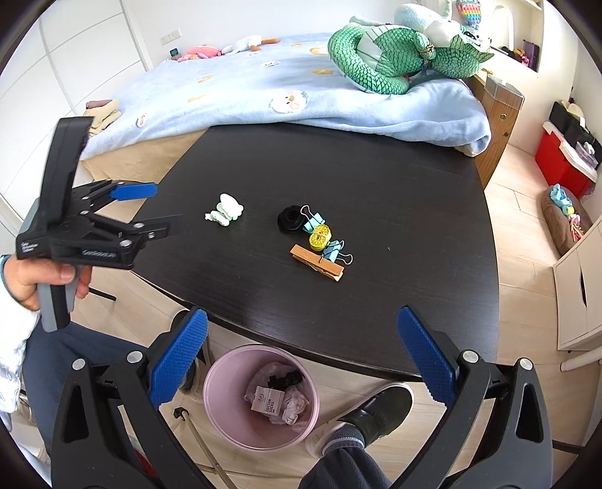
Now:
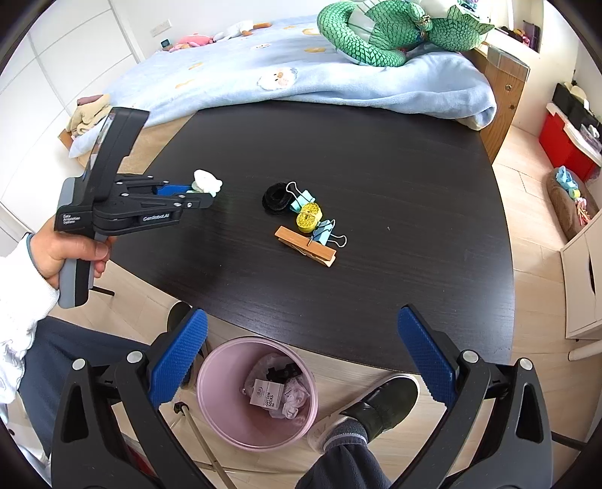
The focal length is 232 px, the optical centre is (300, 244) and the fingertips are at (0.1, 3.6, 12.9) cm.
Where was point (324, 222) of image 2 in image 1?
[334, 242]
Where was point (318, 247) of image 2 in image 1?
[328, 264]
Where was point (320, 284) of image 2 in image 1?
[328, 296]
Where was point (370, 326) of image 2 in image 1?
[372, 332]
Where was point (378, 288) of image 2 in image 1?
[379, 300]
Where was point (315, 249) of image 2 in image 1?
[326, 265]
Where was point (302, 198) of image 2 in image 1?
[314, 220]
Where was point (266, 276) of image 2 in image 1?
[281, 288]
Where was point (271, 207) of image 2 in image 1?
[285, 227]
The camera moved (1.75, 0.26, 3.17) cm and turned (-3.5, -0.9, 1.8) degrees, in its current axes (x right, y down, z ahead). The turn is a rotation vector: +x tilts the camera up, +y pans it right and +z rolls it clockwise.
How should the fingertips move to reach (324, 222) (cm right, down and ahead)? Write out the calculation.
Match in image 1: (334, 242)
Lens distortion: too large to triangulate
Estimated depth ≈ 22.6 cm
Right of the camera = (x - centre x) × depth / focal length = (324 - 300) × 22.6 / 232 = 2.3 cm
Down from the camera = (y - centre y) × depth / focal length = (222 - 244) × 22.6 / 232 = -2.1 cm
From the fingertips = (right, down, depth) - fingertips = (2.3, -2.1, 22.6) - (0.1, 3.6, 12.9) = (2.2, -5.7, 9.7) cm
Would closing now pinch that exact spot? no
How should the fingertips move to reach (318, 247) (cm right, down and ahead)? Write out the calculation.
Match in image 1: (328, 264)
Lens distortion: small
Corrected for the turn = (328, 264) rotated by (3.5, 0.9, -1.8) degrees = (332, 249)
Shift in x = 332 - 318 = 14 px
Pixels from centre = 332 - 300 = 32 px
Depth = (focal length × move right - pixels from centre × move ahead) / shift = (232 × 1.75 - 32 × 3.17) / 14 = (406 - 101.44) / 14 = 304.56 / 14 = 21.8 cm
Right of the camera = (x - centre x) × depth / focal length = (318 - 300) × 21.8 / 232 = 1.7 cm
Down from the camera = (y - centre y) × depth / focal length = (247 - 244) × 21.8 / 232 = 0.3 cm
From the fingertips = (right, down, depth) - fingertips = (1.7, 0.3, 21.8) - (0.1, 3.6, 12.9) = (1.6, -3.3, 8.9) cm
Would closing now pinch that exact spot? no
